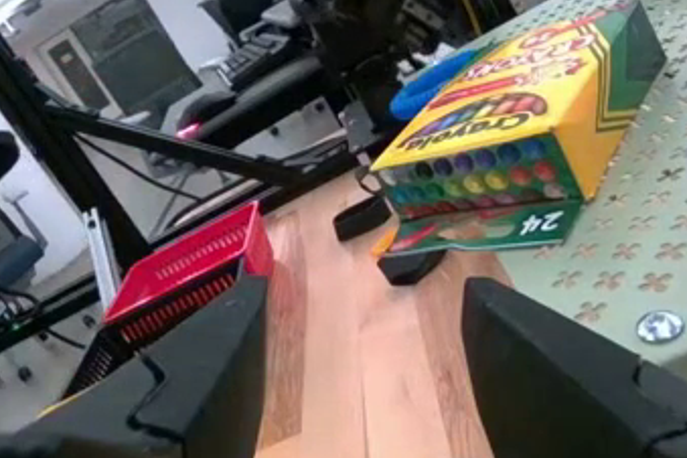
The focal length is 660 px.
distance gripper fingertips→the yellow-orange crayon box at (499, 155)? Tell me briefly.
approx 11.4 centimetres
